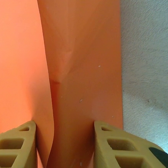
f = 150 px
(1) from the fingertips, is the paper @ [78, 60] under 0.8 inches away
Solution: no
